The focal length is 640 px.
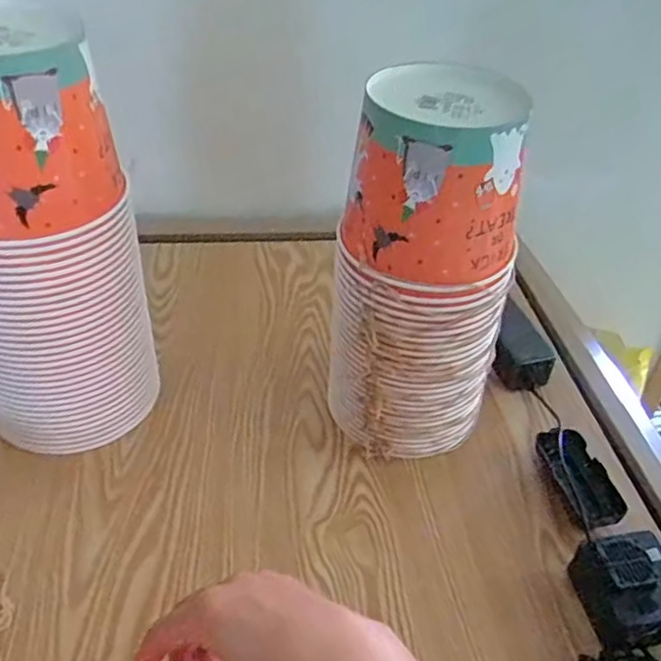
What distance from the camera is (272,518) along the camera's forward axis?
60.3 centimetres

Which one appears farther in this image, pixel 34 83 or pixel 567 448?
pixel 567 448

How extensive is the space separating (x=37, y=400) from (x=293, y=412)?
0.248 meters

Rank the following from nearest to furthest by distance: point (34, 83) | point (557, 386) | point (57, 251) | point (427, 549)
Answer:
point (34, 83) → point (57, 251) → point (427, 549) → point (557, 386)

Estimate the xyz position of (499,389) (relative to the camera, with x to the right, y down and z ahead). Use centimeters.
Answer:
(19.7, 6.8, 73.1)

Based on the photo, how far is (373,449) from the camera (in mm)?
649

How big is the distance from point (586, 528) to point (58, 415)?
50.6 centimetres

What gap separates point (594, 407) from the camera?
0.724 meters

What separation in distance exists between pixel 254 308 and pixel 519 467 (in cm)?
38.8

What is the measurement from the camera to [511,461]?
2.179 ft

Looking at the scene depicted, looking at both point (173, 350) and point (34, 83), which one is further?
point (173, 350)

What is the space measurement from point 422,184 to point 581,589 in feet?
1.203

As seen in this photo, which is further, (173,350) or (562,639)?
(173,350)

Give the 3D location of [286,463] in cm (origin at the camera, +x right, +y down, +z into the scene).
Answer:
(-4.3, 13.3, 65.1)

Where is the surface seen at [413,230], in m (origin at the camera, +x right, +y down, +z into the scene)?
(0.066, -0.078, 0.496)

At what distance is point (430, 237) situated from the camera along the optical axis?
49.7 centimetres

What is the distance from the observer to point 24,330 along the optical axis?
0.563 meters

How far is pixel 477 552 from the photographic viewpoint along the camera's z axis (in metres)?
0.583

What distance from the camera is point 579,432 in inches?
26.58

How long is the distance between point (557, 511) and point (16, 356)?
0.515 m

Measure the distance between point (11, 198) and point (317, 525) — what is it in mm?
373

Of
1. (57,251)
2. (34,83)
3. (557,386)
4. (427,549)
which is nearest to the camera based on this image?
(34,83)

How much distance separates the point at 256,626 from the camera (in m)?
0.339
